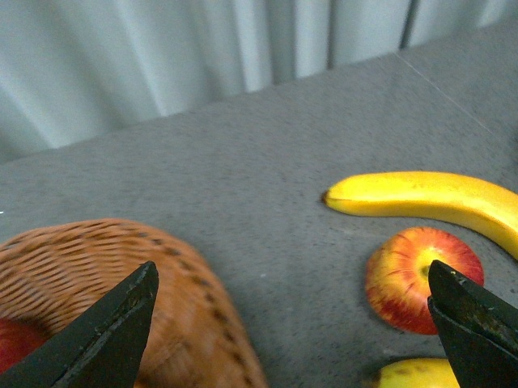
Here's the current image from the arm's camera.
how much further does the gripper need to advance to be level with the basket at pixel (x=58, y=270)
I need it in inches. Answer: Roughly 4.1 in.
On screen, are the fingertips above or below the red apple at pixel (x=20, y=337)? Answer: Above.
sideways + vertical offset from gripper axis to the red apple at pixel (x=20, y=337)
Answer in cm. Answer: 15.8 cm left, then 10.7 cm down.
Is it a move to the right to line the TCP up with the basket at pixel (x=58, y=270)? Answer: No.
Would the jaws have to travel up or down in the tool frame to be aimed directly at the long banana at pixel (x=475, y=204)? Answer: Down.
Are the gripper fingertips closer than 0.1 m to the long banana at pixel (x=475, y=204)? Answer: No.
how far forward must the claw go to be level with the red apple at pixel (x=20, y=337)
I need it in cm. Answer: Roughly 5.3 cm.
